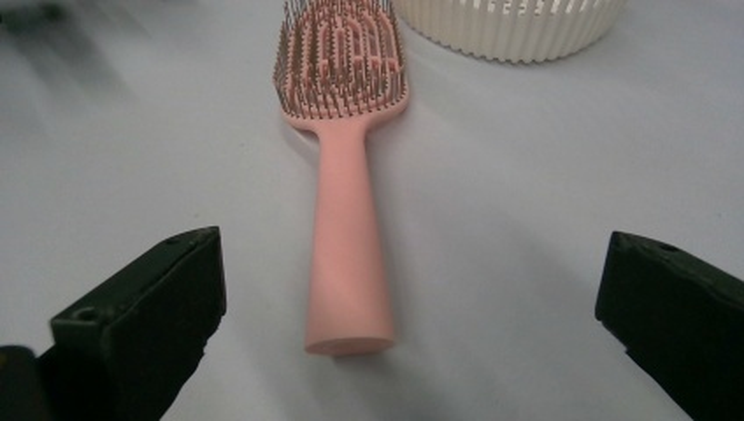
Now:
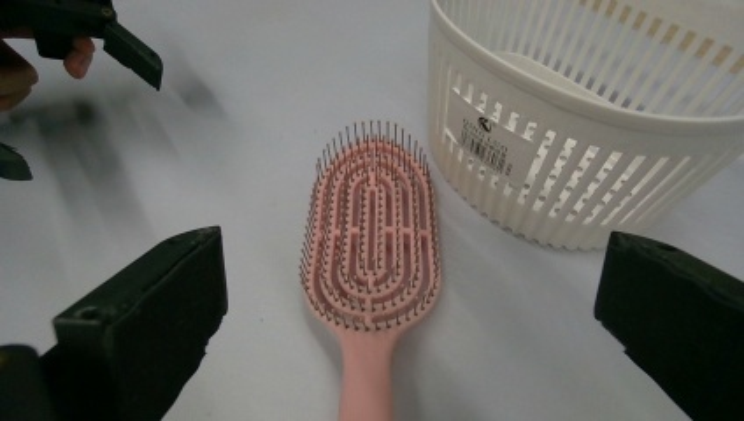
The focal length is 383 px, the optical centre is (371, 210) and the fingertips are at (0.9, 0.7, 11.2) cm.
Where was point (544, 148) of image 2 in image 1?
out of view
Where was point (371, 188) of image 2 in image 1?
[338, 29]
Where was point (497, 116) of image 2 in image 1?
out of view
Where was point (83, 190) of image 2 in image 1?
[62, 73]
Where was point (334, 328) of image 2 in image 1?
[307, 123]
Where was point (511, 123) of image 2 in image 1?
out of view
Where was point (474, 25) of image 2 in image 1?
out of view
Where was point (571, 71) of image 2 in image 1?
out of view
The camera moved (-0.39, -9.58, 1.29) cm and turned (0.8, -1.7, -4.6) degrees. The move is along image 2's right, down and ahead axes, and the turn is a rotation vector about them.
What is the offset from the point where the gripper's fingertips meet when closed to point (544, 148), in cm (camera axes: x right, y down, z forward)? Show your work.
Match in image 1: out of view, so can't triangulate
Estimated depth ≈ 16.1 cm
Right of the camera = (x − centre x) × depth ÷ focal length = (544 − 371) × 16.1 ÷ 383 = 7.3 cm
Down from the camera = (y − centre y) × depth ÷ focal length = (148 − 210) × 16.1 ÷ 383 = -2.6 cm
Offset = (right, down, depth) − fingertips = (7.3, -2.6, 16.1) − (0.9, 0.7, 11.2) = (6.4, -3.3, 4.9) cm
Would the fingertips close on that exact spot? no
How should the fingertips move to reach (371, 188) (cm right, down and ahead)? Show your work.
Match in image 1: (338, 29)
Lens distortion: small
Without the rotation = (338, 29) rotated by (-0.8, 1.7, 4.6) degrees = (364, 34)
Parallax in y = 34 − 188 = -154 px
Pixels from centre = 34 − 210 = -176 px
Depth = (focal length × move down − pixels from centre × move ahead) ÷ parallax = (383 × (-9.58) − (-176) × 1.29) ÷ (-154) = (-3669.14 − (-227.04)) ÷ (-154) = -3442.1 ÷ (-154) = 22.4 cm
Right of the camera = (x − centre x) × depth ÷ focal length = (371 − 371) × 22.4 ÷ 383 = 0.0 cm
Down from the camera = (y − centre y) × depth ÷ focal length = (188 − 210) × 22.4 ÷ 383 = -1.3 cm
Offset = (right, down, depth) − fingertips = (0.0, -1.3, 22.4) − (0.9, 0.7, 11.2) = (-0.9, -2.0, 11.2) cm
Would the fingertips close on that exact spot? no
